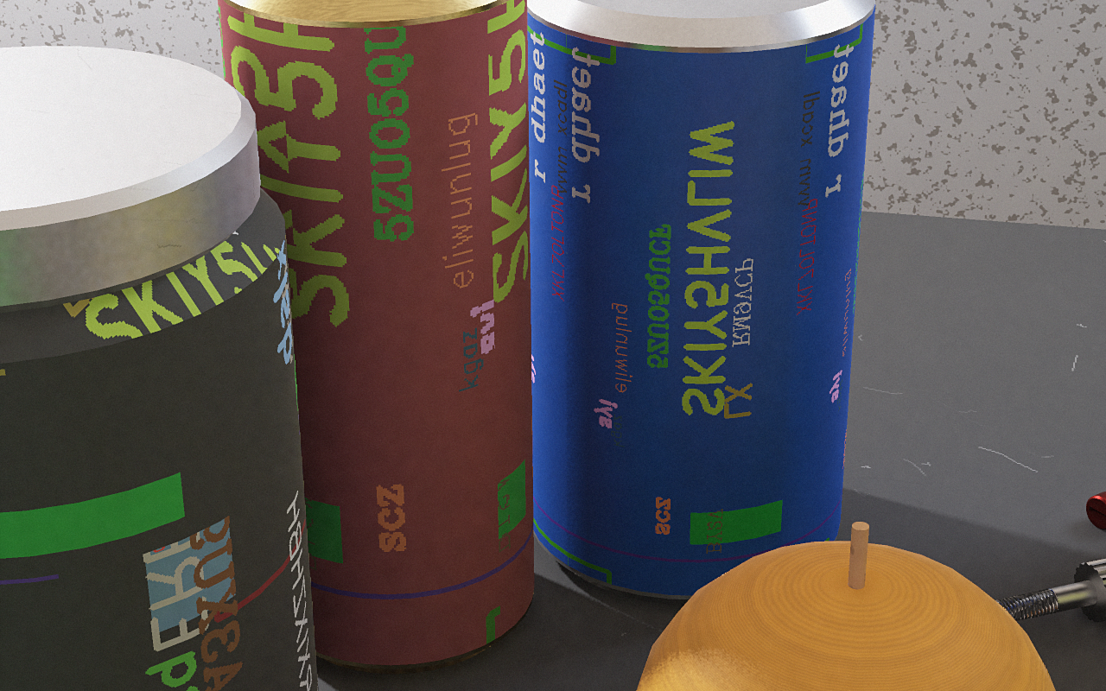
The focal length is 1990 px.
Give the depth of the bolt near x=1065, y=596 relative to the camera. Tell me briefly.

Its depth is about 38.8 centimeters.

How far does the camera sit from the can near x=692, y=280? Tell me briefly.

Somewhere near 36.4 centimeters.

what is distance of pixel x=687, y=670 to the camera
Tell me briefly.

Around 29.3 centimeters.

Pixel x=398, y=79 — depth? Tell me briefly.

Approximately 32.3 centimeters.

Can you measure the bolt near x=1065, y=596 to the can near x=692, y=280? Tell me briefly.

That's roughly 10.0 centimeters.

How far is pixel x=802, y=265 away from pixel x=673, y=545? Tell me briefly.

The distance is about 6.2 centimeters.

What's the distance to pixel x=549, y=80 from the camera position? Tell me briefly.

Its depth is about 36.2 centimeters.

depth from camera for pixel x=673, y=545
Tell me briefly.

It's roughly 38.9 centimeters from the lens.

